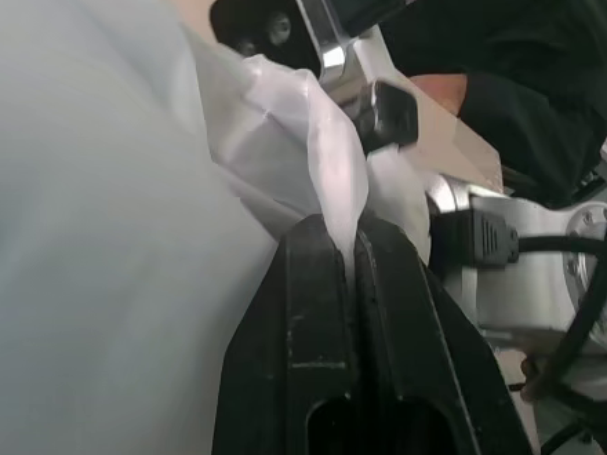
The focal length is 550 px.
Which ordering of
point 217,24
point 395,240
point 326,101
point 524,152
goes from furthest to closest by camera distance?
point 524,152 > point 217,24 > point 326,101 > point 395,240

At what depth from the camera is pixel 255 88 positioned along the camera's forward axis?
122mm

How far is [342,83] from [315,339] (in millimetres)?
95

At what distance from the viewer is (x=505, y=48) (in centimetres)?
88.0

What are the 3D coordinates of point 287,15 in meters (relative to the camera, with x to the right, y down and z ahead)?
(-0.004, -0.055, 0.138)

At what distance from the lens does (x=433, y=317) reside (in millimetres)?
65

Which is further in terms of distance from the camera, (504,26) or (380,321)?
(504,26)

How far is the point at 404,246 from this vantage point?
0.077 meters

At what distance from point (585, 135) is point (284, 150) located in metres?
0.861

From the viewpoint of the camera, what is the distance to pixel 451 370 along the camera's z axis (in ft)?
0.197

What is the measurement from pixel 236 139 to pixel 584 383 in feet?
0.574

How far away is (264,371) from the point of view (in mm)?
61

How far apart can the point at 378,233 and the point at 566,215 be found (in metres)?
0.160

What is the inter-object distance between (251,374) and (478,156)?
23.39 inches

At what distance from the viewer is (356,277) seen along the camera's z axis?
75 mm

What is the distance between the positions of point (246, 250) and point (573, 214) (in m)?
0.171

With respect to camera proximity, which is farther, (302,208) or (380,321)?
(302,208)

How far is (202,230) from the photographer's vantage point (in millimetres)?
89

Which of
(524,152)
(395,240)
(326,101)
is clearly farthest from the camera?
(524,152)

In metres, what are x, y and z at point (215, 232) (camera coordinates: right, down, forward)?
(-0.014, 0.001, 0.089)

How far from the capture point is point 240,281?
8.2cm

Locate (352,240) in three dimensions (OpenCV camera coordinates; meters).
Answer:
(0.007, 0.002, 0.081)

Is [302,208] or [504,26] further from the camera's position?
[504,26]
